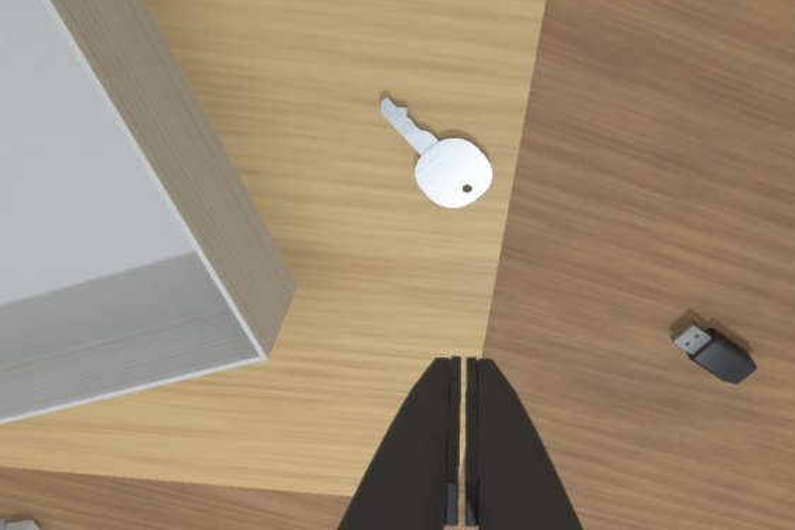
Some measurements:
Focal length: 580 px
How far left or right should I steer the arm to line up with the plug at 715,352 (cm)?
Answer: Right 10.7 cm.
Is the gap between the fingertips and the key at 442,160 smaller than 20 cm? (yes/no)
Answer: Yes.
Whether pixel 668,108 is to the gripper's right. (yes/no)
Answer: Yes.
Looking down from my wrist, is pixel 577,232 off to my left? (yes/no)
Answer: No.
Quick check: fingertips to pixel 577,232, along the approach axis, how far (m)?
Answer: About 0.106 m.
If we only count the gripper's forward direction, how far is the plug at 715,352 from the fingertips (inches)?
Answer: About 4.1 in.
